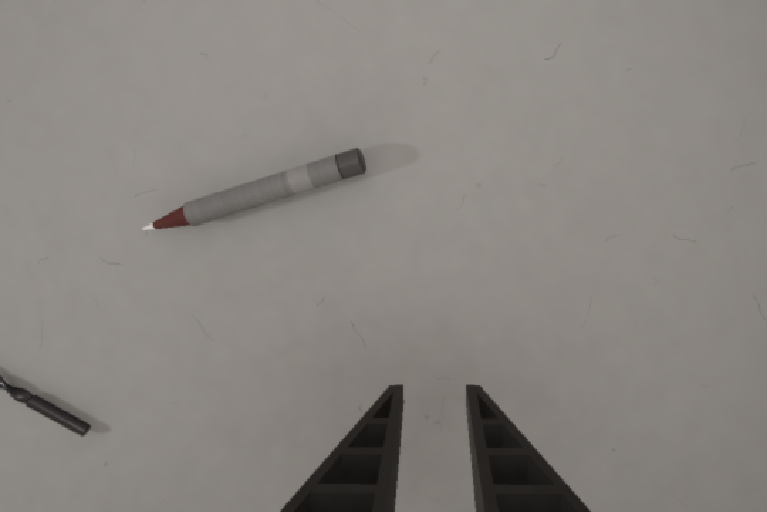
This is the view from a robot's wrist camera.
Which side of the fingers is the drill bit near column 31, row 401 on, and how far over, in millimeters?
211mm left
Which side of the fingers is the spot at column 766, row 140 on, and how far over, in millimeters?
151mm right
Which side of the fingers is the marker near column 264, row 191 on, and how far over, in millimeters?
77mm left
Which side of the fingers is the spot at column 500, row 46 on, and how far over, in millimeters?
28mm right
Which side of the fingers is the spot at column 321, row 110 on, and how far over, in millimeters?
52mm left
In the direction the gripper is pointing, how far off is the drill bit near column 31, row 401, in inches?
4.0in
